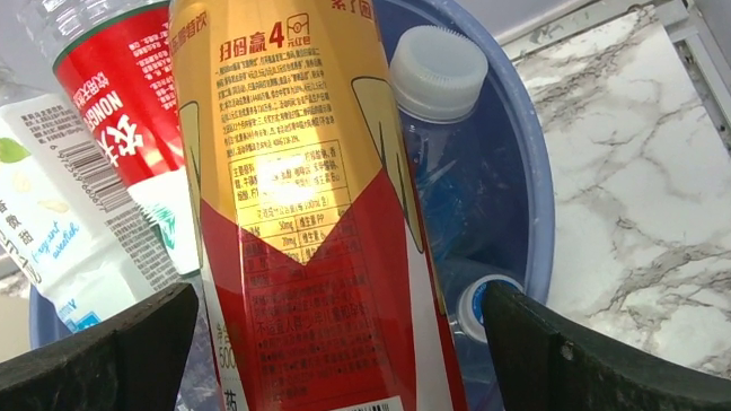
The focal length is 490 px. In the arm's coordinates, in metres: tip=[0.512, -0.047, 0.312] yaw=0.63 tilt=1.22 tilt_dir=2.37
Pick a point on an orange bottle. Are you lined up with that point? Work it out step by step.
Orange bottle: at (317, 217)
Spot straight below the gripper: (336, 291)
Gap right in the picture ≈ 0.012 m (measured parallel to the ground, though from here the point appears left of the landing spot)
Gap up in the picture ≈ 0.011 m
Picture right, in the arm's axes = (cos(yaw), sin(yaw)) = (cos(0.63), sin(0.63)) = (0.808, 0.589)
Picture up, in the arm's axes = (-sin(yaw), cos(yaw)) = (-0.589, 0.808)
Move = gap right × picture right + gap up × picture up = 0.012 × (0.808, 0.589) + 0.011 × (-0.589, 0.808) = (0.003, 0.016) m
New position = tip + move = (0.512, -0.047) + (0.003, 0.016) = (0.515, -0.031) m
Distance to move = √(0.003² + 0.016²) = 0.016 m
Lined up (within 0.02 m)? 0.016 < 0.02, so yes
